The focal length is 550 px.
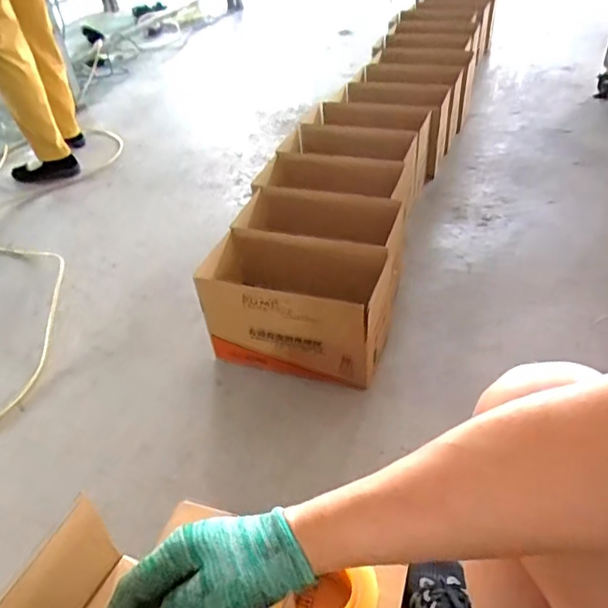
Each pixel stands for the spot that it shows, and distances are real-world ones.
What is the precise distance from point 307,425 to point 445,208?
75.2 cm

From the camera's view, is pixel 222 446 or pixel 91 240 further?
pixel 91 240

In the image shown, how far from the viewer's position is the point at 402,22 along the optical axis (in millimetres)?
1978

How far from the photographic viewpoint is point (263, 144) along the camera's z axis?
1884mm

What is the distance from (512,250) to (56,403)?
1154 millimetres

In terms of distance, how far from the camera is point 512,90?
2.218 m

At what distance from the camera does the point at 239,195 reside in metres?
1.635

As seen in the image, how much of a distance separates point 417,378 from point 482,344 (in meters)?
0.173

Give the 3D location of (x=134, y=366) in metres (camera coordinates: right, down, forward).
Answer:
(-0.374, 0.138, 1.222)

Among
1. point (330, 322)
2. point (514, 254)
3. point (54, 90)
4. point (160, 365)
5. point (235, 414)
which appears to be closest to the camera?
point (330, 322)

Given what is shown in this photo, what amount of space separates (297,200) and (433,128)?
54.3cm

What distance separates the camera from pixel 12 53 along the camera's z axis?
61.26 inches

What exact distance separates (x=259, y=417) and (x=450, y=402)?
37.5cm

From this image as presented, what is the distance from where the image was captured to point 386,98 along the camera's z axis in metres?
1.673

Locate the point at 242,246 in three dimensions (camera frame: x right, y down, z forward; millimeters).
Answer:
(-123, -115, 1115)

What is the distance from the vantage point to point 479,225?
149.0 cm

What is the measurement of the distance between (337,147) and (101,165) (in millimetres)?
844

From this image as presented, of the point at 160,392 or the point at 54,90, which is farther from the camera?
the point at 54,90

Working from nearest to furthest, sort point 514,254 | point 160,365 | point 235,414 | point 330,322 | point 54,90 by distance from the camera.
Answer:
point 330,322, point 235,414, point 160,365, point 514,254, point 54,90

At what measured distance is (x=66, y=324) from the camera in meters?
1.297

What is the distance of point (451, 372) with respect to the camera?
108.6 centimetres

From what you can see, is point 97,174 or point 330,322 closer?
point 330,322

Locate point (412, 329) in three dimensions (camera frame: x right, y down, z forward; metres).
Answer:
(0.229, 0.054, 1.175)
